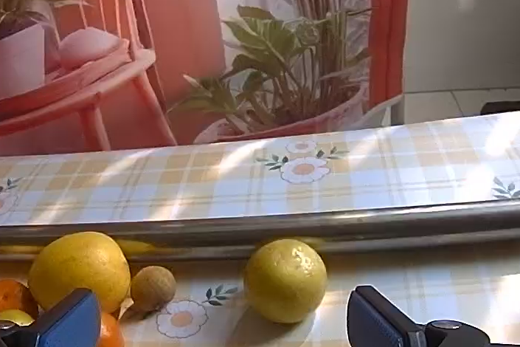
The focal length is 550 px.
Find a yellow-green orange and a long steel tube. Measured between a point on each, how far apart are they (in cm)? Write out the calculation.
Yellow-green orange: pixel (284, 272), depth ≈ 29.2 cm
Long steel tube: pixel (468, 223), depth ≈ 31.5 cm
Difference in the image plane ≈ 12.0 cm
Depth difference = 31.5 - 29.2 = 2.3 cm
Straight-line distance = sqrt(difference in the image plane^2 + depth difference^2) = sqrt(12.0^2 + 2.3^2) = 12.2 cm
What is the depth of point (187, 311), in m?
0.329
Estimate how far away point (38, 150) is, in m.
0.752
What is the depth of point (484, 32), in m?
1.304
